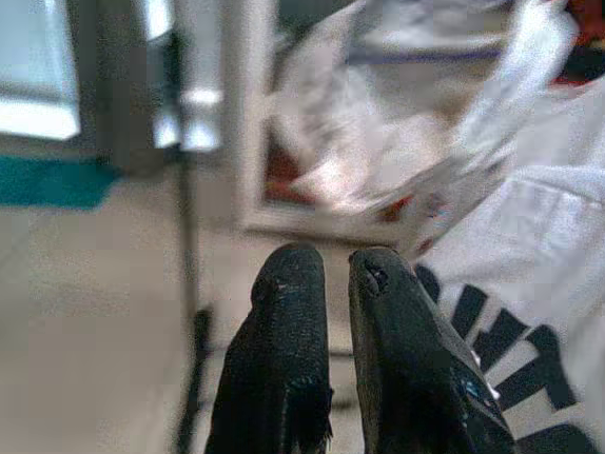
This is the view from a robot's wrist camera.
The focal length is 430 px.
Along the camera's viewing axis, the spot at (x=187, y=366) is 91.2 cm out.
Looking at the spot at (x=446, y=160) and the spot at (x=148, y=395), the one further back is the spot at (x=148, y=395).
The depth of the spot at (x=571, y=102) is 58.2 cm.
